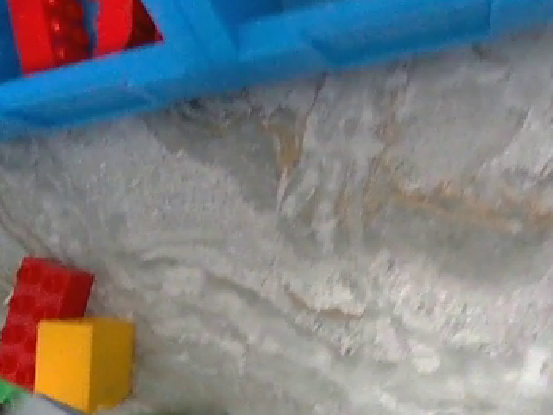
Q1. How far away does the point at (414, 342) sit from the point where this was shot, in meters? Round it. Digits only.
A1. 0.26

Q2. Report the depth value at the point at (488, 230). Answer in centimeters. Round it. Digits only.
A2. 26

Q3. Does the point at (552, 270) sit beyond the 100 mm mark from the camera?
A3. yes

